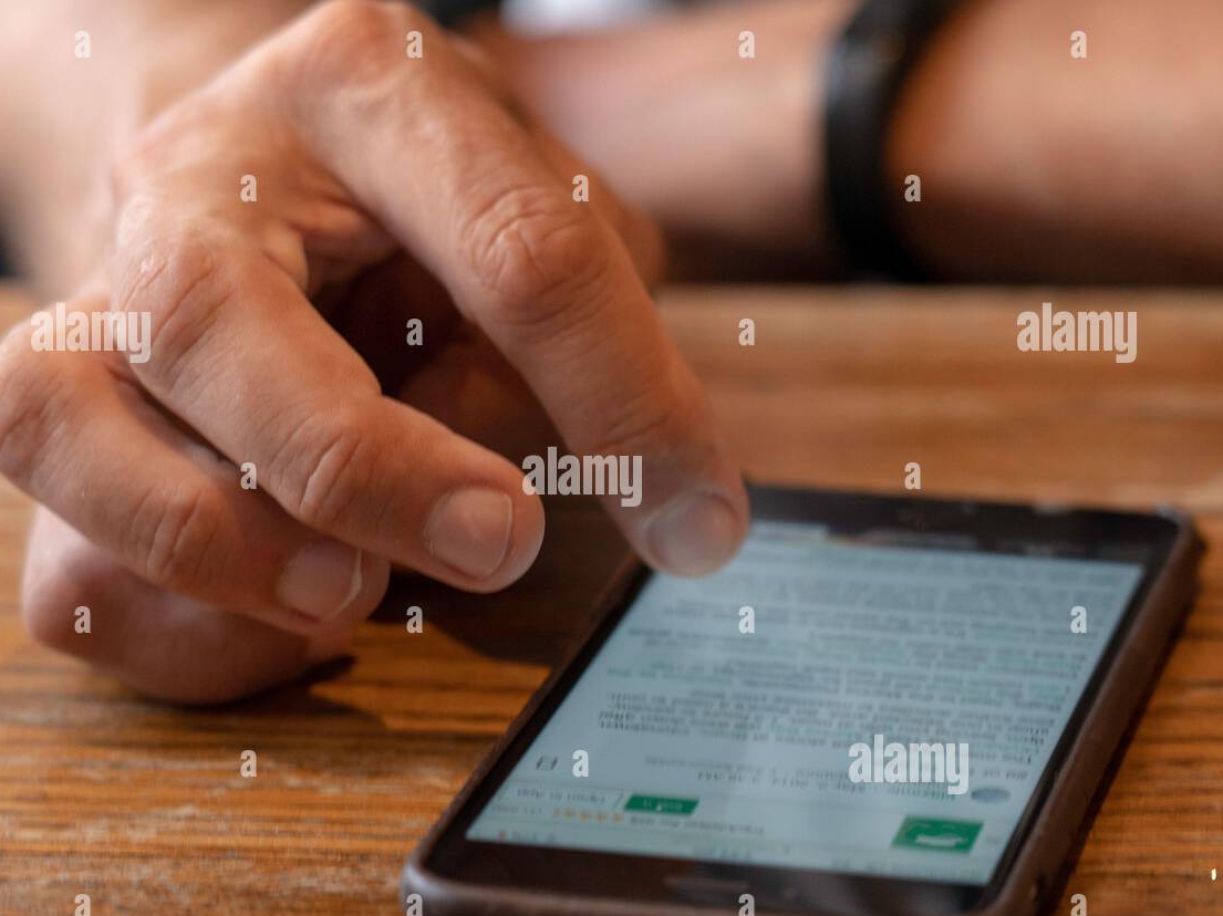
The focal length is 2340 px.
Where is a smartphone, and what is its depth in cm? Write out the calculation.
Pixel: (821, 740)
Edge pixels: (407, 907), (1195, 579)
Size in pixels = √((1195 - 407)² + (907 - 579)²) = 854 px
True size ≈ 10.7 cm
Distance = focal length × true size / size in pixels = 2340 × 10.7 / 854 = 29.3 cm
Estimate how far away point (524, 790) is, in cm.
28.6
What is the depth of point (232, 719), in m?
0.321
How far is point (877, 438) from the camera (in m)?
0.414
